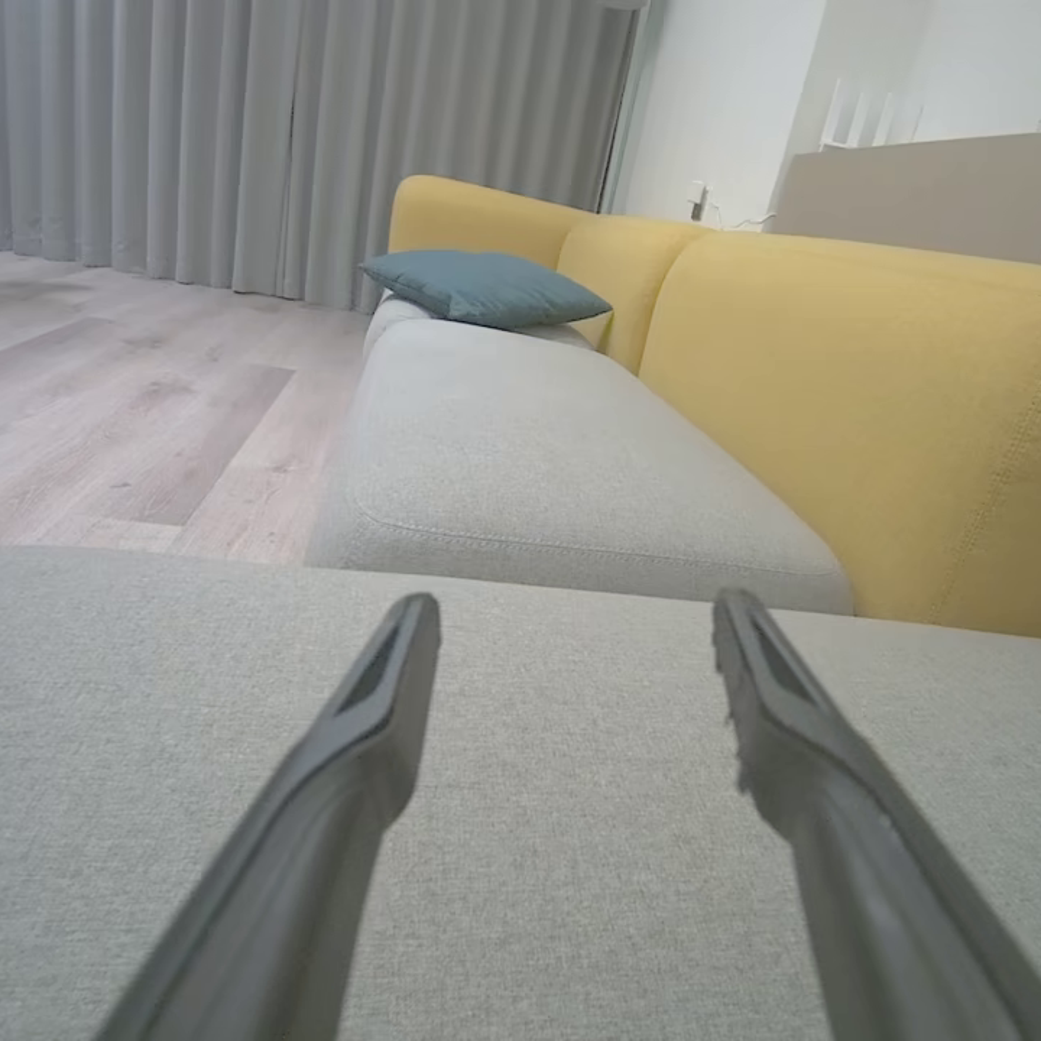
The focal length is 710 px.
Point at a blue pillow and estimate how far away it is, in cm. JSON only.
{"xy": [496, 291], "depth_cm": 165.9}
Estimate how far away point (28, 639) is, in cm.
33.5
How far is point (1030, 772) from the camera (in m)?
0.380
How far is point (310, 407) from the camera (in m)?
1.974
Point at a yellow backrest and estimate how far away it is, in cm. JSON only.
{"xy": [985, 409], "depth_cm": 67.7}
